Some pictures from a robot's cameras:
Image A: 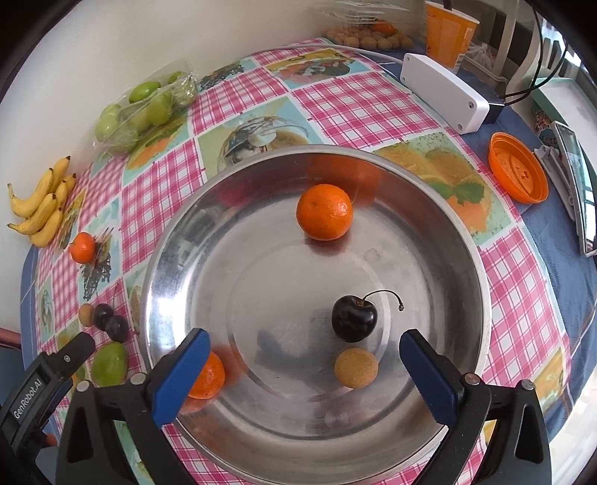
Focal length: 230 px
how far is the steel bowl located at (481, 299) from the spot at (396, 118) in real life 189 mm
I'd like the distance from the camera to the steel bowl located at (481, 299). 104 mm
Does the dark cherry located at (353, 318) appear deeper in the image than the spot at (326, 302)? no
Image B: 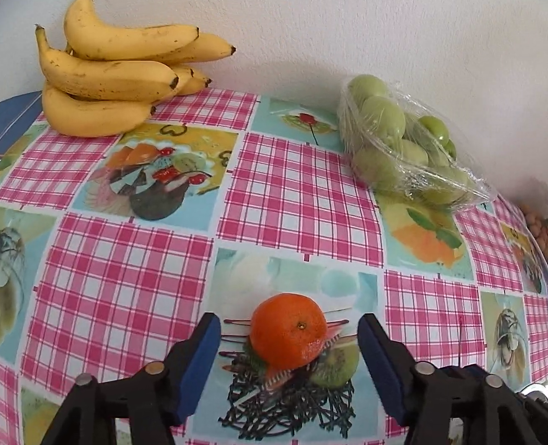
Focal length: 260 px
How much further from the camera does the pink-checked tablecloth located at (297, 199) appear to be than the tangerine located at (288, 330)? 88 mm
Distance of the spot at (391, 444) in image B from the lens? 107 mm
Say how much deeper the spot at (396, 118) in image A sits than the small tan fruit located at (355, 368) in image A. 68 mm
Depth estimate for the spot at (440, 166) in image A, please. 166 mm
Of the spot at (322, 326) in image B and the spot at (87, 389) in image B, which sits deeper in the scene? the spot at (322, 326) in image B
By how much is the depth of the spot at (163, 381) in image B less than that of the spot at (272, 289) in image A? 96 mm
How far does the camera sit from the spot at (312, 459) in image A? 112 mm
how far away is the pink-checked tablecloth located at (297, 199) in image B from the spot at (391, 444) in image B 195 mm
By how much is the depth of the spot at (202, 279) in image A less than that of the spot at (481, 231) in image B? 81 mm
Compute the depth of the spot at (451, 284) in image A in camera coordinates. 127 mm
